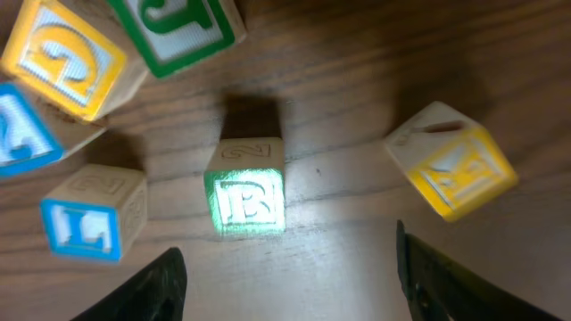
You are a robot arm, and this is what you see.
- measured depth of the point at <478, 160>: 10.6 centimeters
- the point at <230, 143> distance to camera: 13.2 centimeters
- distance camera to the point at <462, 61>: 12.0 centimeters
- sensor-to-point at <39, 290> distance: 18.3 centimeters
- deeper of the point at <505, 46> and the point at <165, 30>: the point at <505, 46>
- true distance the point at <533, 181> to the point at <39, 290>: 29.4 centimeters
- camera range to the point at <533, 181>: 14.7 centimeters
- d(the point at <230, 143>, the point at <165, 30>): 5.6 centimeters
